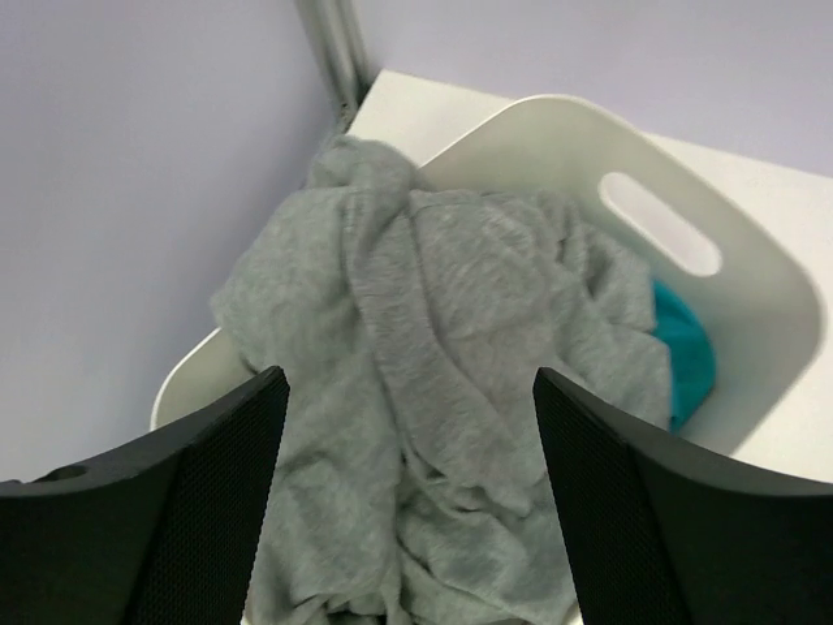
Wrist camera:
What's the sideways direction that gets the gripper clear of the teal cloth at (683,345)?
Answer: left
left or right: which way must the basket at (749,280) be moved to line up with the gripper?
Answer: left
